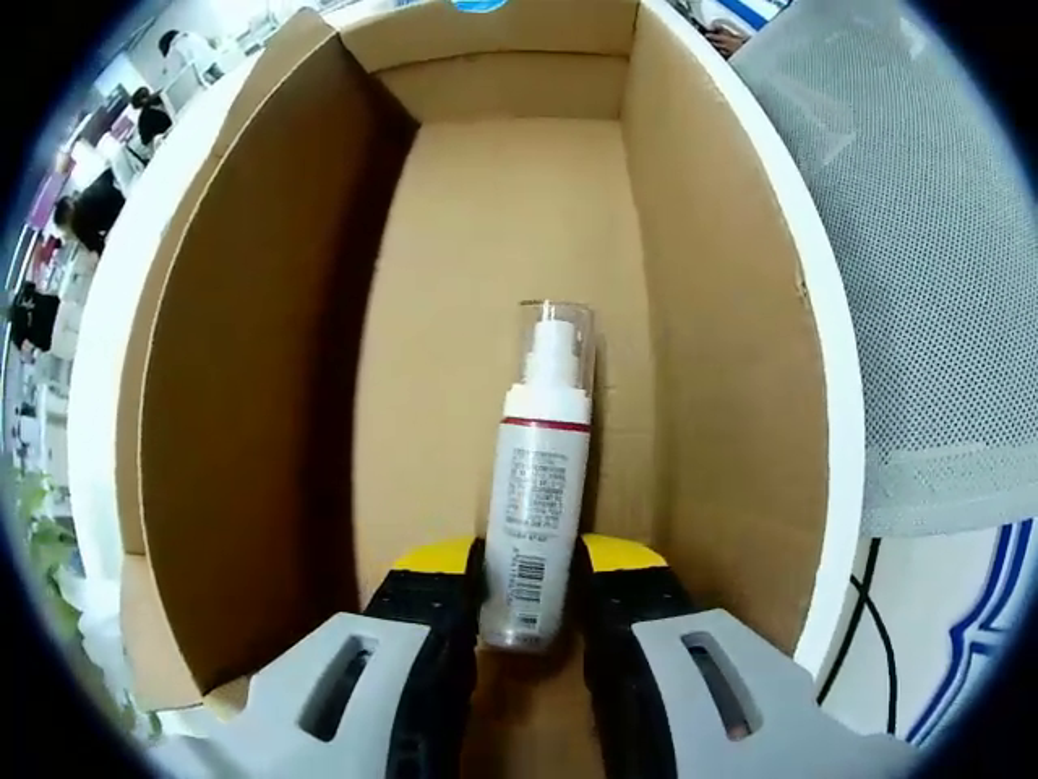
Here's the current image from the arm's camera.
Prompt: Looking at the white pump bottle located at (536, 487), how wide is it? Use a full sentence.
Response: The white pump bottle located at (536, 487) is approximately 0.029 m in width.

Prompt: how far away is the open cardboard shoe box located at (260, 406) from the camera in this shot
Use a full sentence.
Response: The open cardboard shoe box located at (260, 406) has a depth from the camera of 0.093 m.

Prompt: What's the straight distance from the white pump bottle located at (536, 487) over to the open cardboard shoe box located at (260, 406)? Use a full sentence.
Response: The open cardboard shoe box located at (260, 406) lies at a distance from the white pump bottle located at (536, 487) of about 0.100 m.

